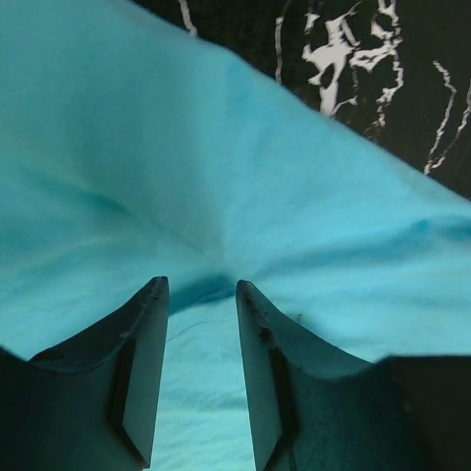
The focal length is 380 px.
For the turquoise cloth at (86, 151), what's the left/right correction for the gripper? Answer in millimeters. Roughly is fine.
Roughly 40 mm to the left for the turquoise cloth.
From the camera, how far is the turquoise cloth? Answer in millimeters. Roughly is fine.
Roughly 133 mm.
